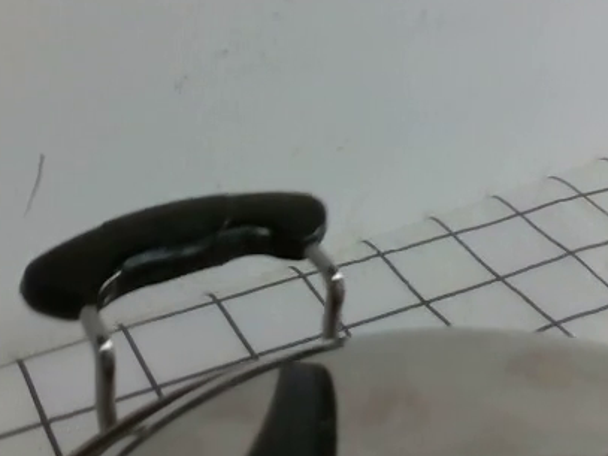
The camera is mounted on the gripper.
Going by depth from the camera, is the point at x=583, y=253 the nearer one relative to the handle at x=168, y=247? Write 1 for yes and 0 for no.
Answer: 0
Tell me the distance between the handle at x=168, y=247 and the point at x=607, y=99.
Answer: Around 458 millimeters, point to point.
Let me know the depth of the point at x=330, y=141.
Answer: I'd say 476 millimeters.
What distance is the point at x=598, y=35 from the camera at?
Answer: Roughly 565 millimeters from the viewpoint.
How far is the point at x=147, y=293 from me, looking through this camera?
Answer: Approximately 474 millimeters.
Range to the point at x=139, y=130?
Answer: Its depth is about 398 millimeters.
